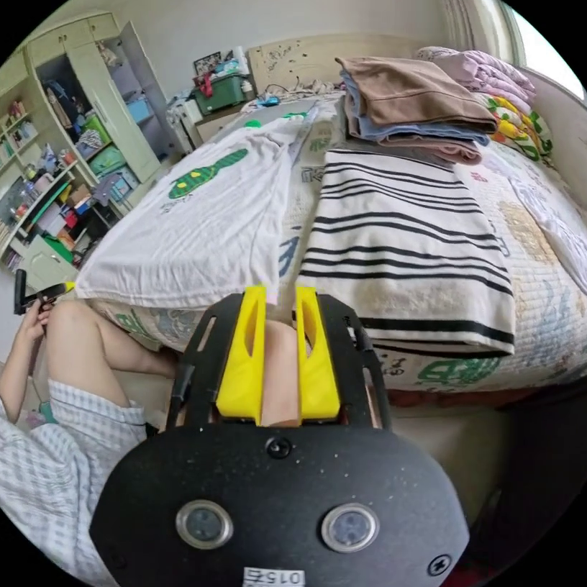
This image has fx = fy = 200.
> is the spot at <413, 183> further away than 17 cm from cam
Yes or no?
yes
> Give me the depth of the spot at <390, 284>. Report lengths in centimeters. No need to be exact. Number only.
21
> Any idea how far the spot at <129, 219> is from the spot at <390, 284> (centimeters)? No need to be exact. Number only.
69
